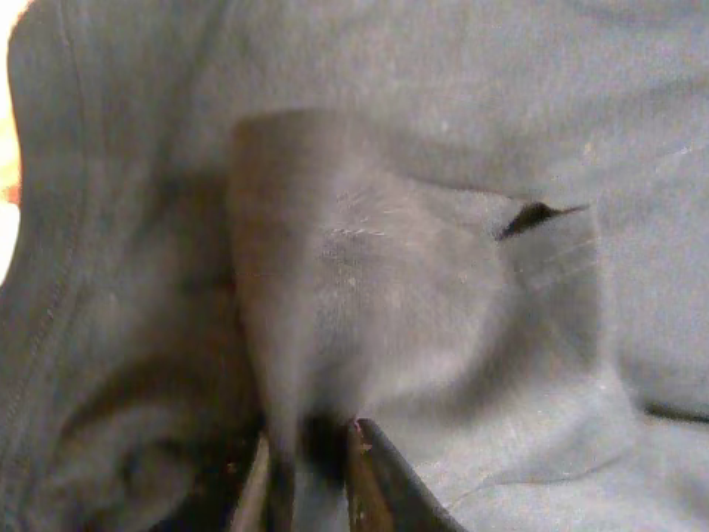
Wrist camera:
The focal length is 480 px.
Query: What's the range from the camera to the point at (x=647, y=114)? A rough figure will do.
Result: 0.21 m from the camera.
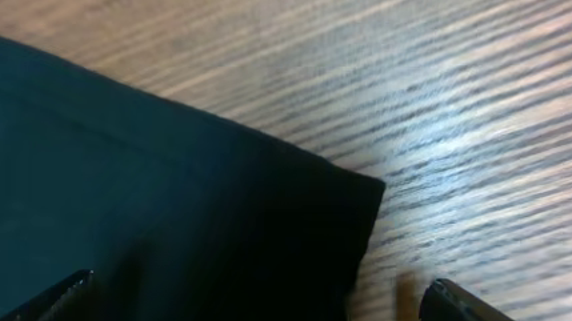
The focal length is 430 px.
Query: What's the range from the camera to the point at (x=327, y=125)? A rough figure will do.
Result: 0.12 m from the camera.
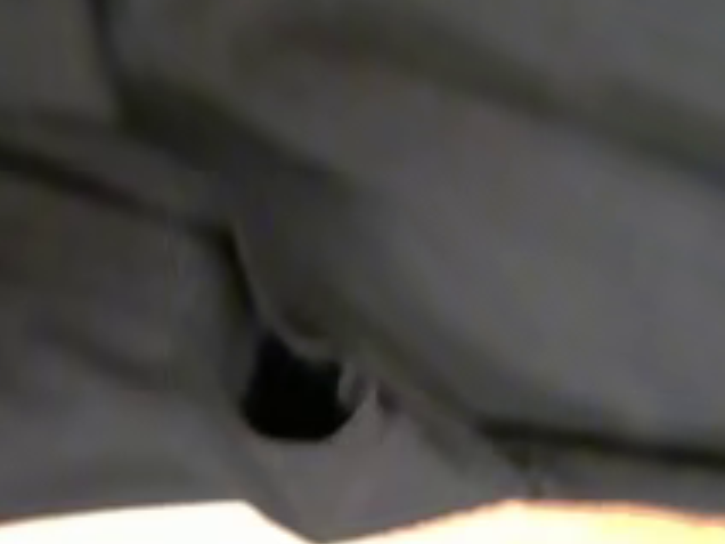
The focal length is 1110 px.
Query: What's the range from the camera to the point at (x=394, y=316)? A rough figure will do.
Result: 0.28 m from the camera.
